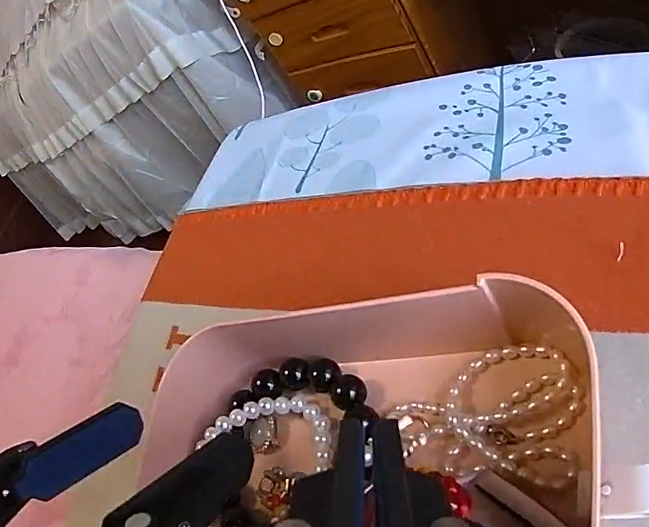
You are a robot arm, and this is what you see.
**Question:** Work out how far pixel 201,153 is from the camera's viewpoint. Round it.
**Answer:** about 1.26 meters

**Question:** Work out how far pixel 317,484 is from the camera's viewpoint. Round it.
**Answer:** about 0.09 meters

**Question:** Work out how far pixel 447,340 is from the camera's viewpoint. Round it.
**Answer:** about 0.18 meters

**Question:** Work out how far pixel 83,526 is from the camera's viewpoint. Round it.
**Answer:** about 0.25 meters

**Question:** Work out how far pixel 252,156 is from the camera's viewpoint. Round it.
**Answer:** about 0.37 meters

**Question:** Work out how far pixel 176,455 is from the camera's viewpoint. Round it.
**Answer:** about 0.20 meters

